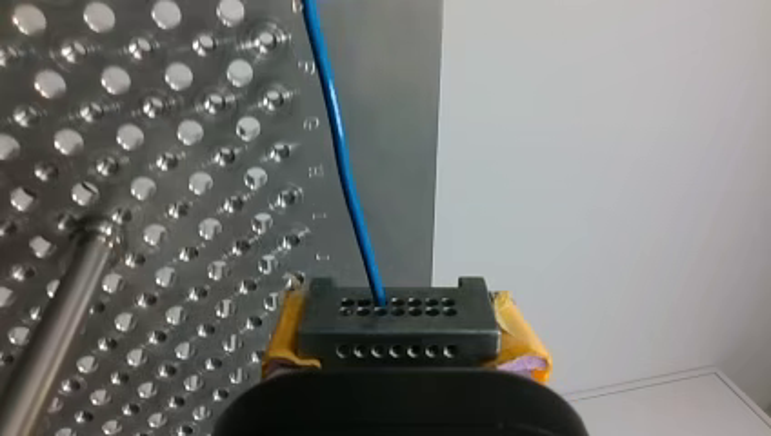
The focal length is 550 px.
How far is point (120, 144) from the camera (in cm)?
19.2
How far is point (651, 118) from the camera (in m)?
0.990
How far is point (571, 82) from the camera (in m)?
0.915
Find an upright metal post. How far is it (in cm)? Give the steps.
Position in the image: (50, 335)
Opposite edges: (37, 328), (70, 343)
Apparent size = sqrt((70 - 37)^2 + (343 - 328)^2) = 36 px
Actual size ≈ 1.0 cm
Distance from the camera = focal length * actual size / apparent size = 550 * 1.0 / 36 = 15.3 cm
